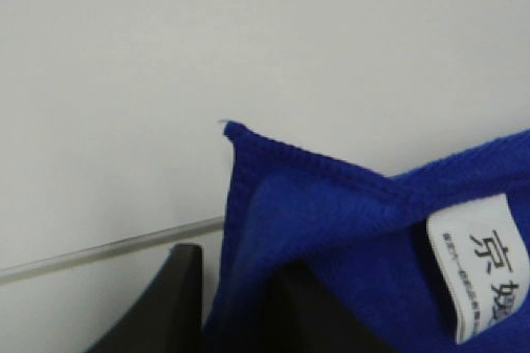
What's the distance to the tag from the camera position in cm? Digits only.

13.3

How much higher or lower than the tool line is the tag, as seen by the wrist camera in cm?

down: 0.9

how far left or right do the fingers have to go to be in line with the tag
I need it in cm.

right: 6.4

